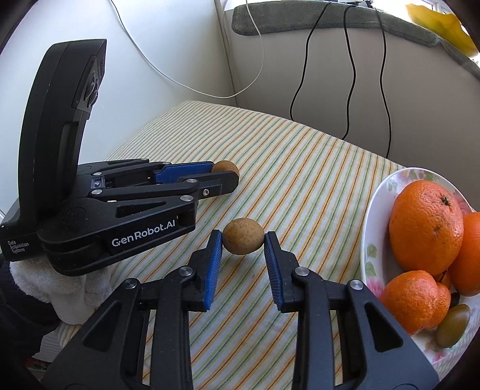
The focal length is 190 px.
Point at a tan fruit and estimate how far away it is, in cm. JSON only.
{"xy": [243, 236], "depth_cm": 11.0}
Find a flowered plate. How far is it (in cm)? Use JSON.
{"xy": [369, 228], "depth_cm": 10.0}
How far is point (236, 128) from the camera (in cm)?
24.6
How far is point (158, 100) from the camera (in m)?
0.32
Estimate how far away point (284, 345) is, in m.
0.09
